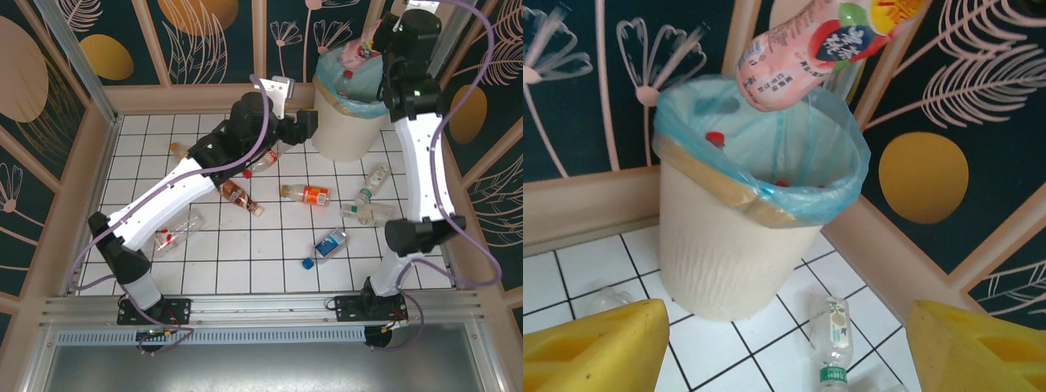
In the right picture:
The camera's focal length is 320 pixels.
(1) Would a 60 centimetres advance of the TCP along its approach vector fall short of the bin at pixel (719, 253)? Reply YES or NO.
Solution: NO
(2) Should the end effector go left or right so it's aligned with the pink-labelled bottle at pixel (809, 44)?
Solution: right
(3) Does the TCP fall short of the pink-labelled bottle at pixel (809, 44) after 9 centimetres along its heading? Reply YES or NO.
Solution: YES
